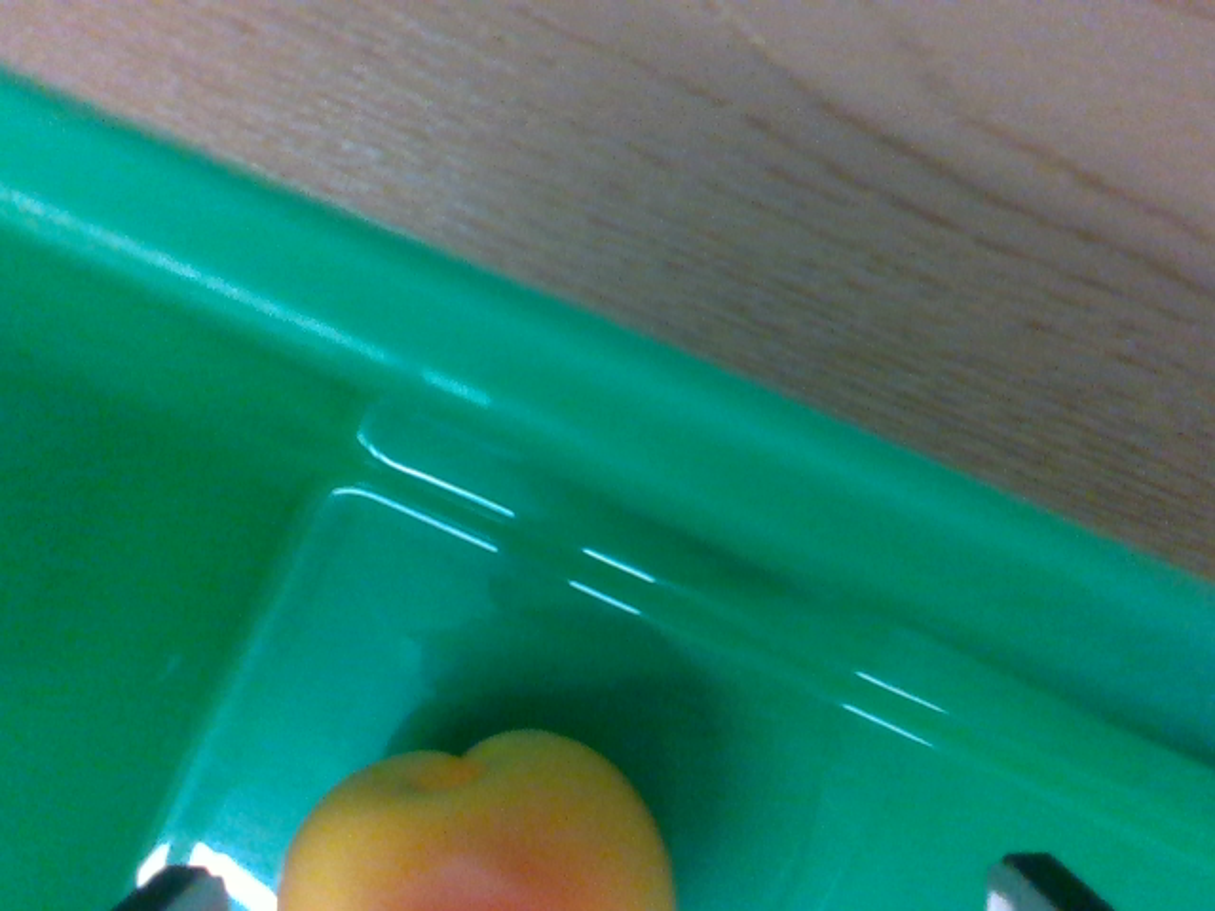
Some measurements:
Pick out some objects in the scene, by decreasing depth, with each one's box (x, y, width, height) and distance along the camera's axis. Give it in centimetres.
green plastic bin: [0, 80, 1215, 831], 21.6 cm
orange peach: [279, 731, 395, 180], 17.2 cm

